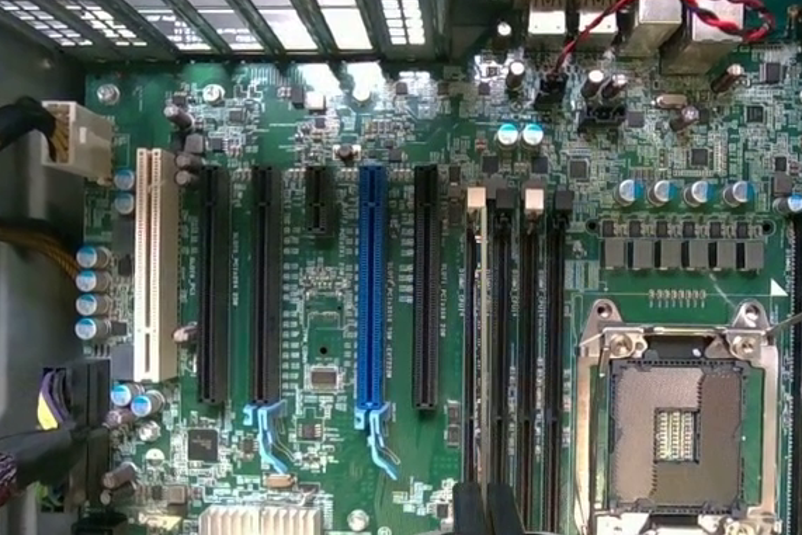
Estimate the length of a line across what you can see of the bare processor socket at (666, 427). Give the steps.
Real span ≈ 7.5 cm
Opposite edges: (577, 427), (775, 429)
Span in the image = √((775 - 577)² + (429 - 427)²) = 198 px
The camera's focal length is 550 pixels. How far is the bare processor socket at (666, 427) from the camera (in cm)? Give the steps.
Distance = focal length × real span / span in the image = 550 × 7.5 / 198 = 20.8 cm
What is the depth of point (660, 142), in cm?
21.0
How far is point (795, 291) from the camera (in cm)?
20.8
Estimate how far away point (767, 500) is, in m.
0.21
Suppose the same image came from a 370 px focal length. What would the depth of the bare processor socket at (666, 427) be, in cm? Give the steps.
Distance = focal length × real span / span in the image = 370 × 7.5 / 198 = 14.0 cm
